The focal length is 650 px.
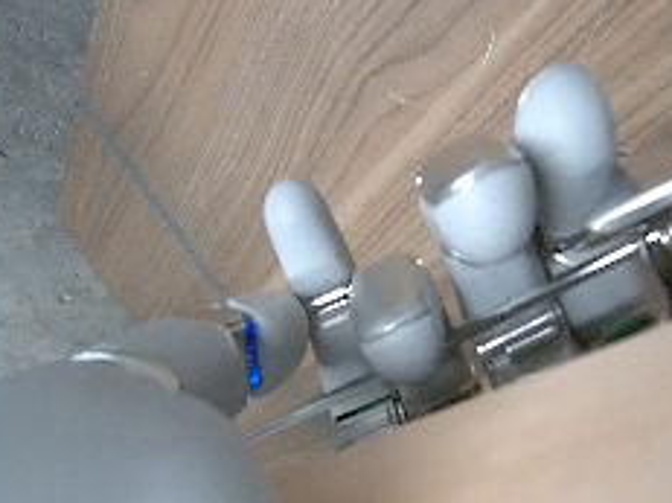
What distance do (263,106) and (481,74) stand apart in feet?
0.55

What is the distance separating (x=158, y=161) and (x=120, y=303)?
0.27 m

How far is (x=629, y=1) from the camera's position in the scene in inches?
10.04

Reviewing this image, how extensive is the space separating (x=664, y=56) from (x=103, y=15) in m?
0.41

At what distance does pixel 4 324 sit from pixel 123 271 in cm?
13.6

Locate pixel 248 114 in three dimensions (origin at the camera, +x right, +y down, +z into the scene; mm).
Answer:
(-54, -78, 455)

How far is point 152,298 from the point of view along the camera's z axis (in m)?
0.71

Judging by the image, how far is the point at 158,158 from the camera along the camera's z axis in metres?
0.56

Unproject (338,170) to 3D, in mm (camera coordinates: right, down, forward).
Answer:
(4, -43, 416)

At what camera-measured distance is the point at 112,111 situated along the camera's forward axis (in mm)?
583

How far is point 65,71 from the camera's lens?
34.77 inches

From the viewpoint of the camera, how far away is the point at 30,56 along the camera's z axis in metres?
0.87

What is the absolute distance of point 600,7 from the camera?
264 millimetres

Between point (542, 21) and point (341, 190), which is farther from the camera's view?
point (341, 190)

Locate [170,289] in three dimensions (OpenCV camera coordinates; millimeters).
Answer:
(-160, 39, 667)

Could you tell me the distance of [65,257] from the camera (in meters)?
0.79

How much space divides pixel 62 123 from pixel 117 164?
0.28m

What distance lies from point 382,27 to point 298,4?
5.8cm

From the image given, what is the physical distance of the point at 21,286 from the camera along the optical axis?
2.484 feet
